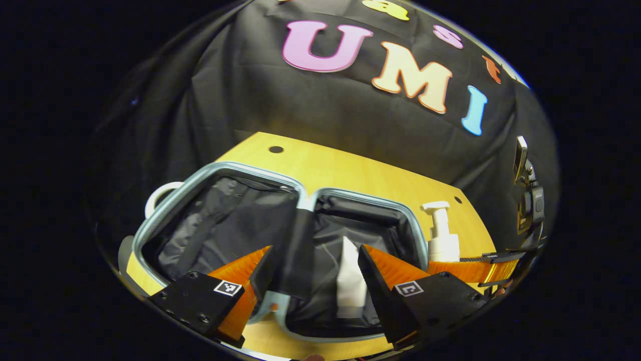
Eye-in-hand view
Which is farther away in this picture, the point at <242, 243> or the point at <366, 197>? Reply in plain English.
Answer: I think the point at <366, 197>.
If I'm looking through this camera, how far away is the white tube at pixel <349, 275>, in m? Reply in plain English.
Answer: Somewhere near 0.214 m.
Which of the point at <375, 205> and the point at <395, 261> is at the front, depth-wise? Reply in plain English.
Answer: Should be the point at <395, 261>.
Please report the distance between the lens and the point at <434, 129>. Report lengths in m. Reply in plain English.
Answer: That's 0.534 m.
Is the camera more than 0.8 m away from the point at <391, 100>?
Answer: No
